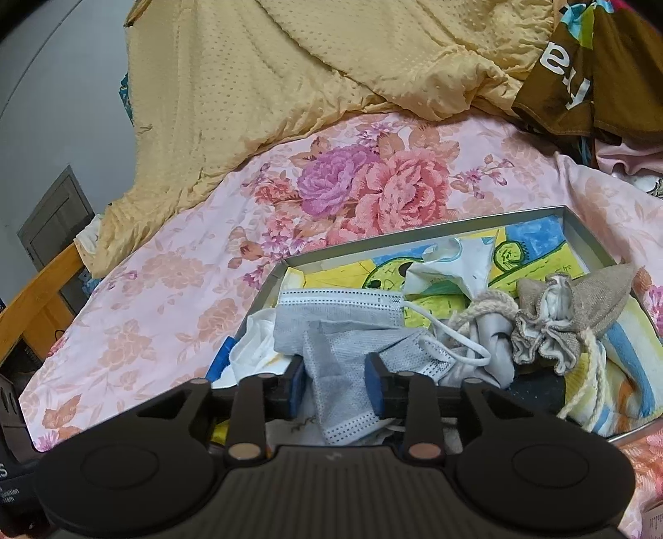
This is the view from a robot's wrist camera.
1. Measured from the camera, is pixel (390, 278) farther than pixel (402, 52)? Write 1 for yes and 0 for no.
0
2. What's the extra depth of the shallow grey metal tray at (414, 231) beyond the grey face mask at (343, 373) (centimetres)?
That's about 19.5 cm.
3. please estimate depth for pixel (291, 234)
(Unit: centimetres)
It's about 42.0 cm away.
4. Checking: how far is pixel (119, 216) from my camera right now (centimetres)?
I'd say 55.7 cm.
